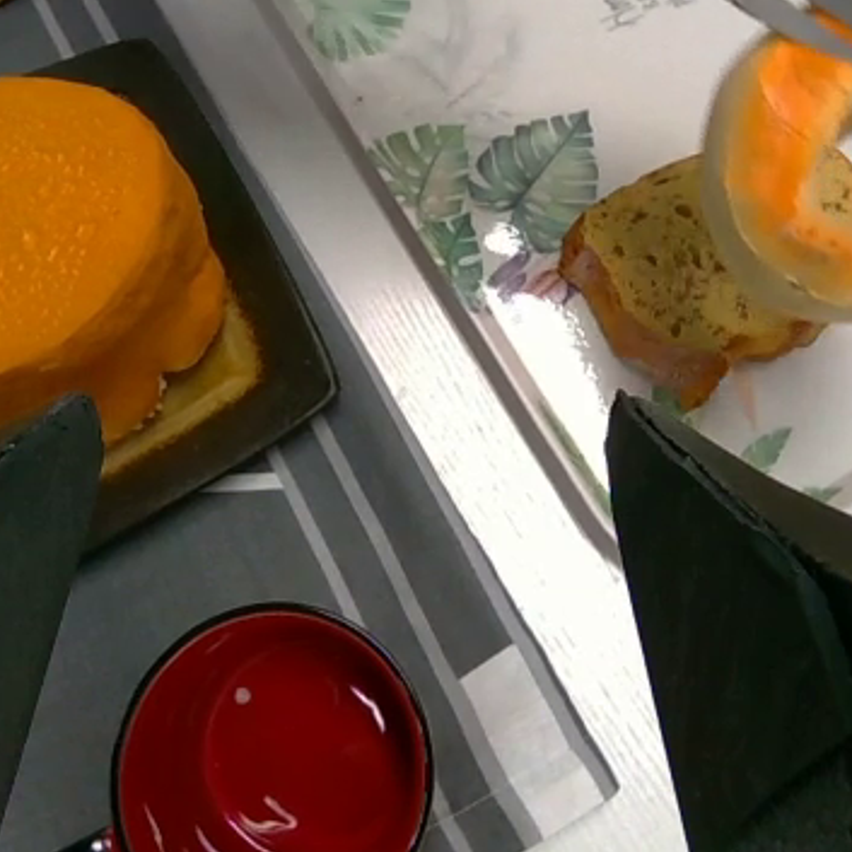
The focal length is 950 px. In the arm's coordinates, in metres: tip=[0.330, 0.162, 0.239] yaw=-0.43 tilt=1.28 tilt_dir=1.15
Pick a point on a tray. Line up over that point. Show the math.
Tray: pixel (517, 56)
Spot straight below the gripper: (383, 583)
Gap right in the image ≈ 0.058 m
Gap up in the image ≈ 0.228 m
Image right, in the arm's axes = (cos(yaw), sin(yaw)) = (cos(-0.43), sin(-0.43)) = (0.909, -0.417)
Image up, in the arm's axes = (-sin(yaw), cos(yaw)) = (0.417, 0.909)
Move = gap right × image right + gap up × image up = 0.058 × (0.909, -0.417) + 0.228 × (0.417, 0.909) = (0.148, 0.183) m
Goal = tip + move = (0.330, 0.162) + (0.148, 0.183) = (0.478, 0.345) m
Length of the move = √(0.148² + 0.183²) = 0.235 m
Lined up before moving (within 0.02 m)? 0.235 ≥ 0.02, so no
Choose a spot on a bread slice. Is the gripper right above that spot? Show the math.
Bread slice: pixel (667, 300)
Spot straight below the gripper: (383, 583)
Gap right in the image ≈ 0.107 m
Gap up in the image ≈ 0.101 m
Image right, in the arm's axes = (cos(yaw), sin(yaw)) = (cos(-0.43), sin(-0.43)) = (0.909, -0.417)
Image up, in the arm's axes = (-sin(yaw), cos(yaw)) = (0.417, 0.909)
Move = gap right × image right + gap up × image up = 0.107 × (0.909, -0.417) + 0.101 × (0.417, 0.909) = (0.139, 0.047) m
Goal = tip + move = (0.330, 0.162) + (0.139, 0.047) = (0.469, 0.209) m
Length of the move = √(0.139² + 0.047²) = 0.147 m
Lined up (within 0.02 m)? 0.147 ≥ 0.02, so no
